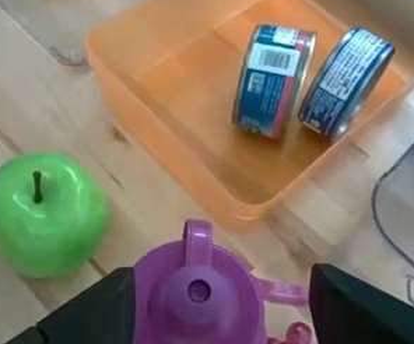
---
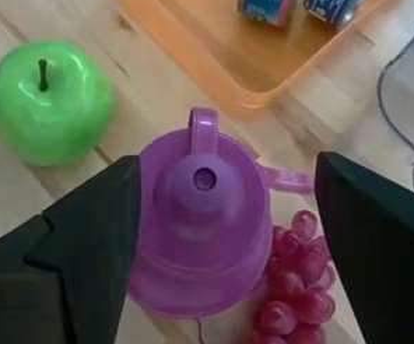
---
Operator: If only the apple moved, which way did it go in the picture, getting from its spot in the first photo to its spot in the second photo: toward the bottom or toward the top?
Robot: toward the top
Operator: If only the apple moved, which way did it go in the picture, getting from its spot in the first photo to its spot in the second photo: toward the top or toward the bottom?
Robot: toward the top
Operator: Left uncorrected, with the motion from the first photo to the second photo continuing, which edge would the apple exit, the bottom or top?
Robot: top
